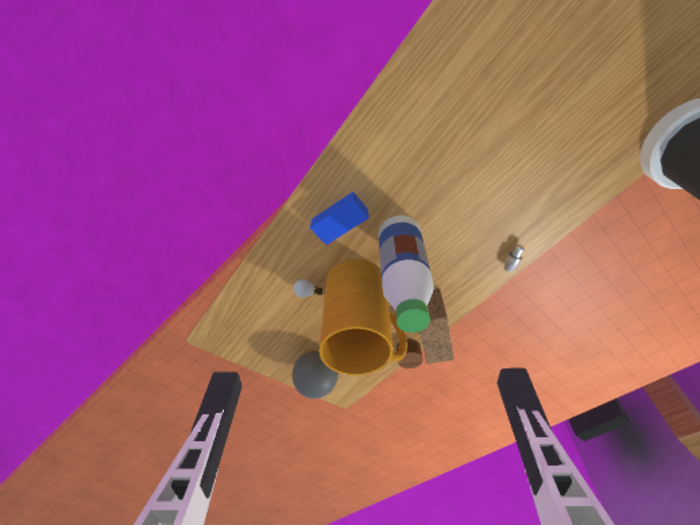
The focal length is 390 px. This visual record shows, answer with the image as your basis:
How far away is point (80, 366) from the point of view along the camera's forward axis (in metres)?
2.111

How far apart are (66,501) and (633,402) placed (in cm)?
228.6

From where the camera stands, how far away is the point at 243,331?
1.876 feet

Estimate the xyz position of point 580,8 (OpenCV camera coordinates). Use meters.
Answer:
(0.197, -0.216, 0.324)

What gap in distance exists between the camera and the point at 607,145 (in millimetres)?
395

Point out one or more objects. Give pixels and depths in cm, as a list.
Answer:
- bottle (405, 271): 37.1 cm
- mug (358, 311): 41.9 cm
- bulb (306, 289): 49.6 cm
- plug (513, 258): 46.6 cm
- ball (313, 375): 54.4 cm
- box (437, 332): 49.1 cm

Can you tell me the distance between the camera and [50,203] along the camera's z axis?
1522 mm

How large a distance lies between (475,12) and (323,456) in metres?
0.771

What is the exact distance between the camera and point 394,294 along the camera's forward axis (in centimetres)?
36.8

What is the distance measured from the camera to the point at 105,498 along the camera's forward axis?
906 mm

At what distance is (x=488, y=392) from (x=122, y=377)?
1.948 ft

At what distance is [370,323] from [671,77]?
0.370 meters

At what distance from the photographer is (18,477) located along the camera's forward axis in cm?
84.5

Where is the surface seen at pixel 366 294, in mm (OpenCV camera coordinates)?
(19, 36, 441)

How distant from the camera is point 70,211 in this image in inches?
60.72
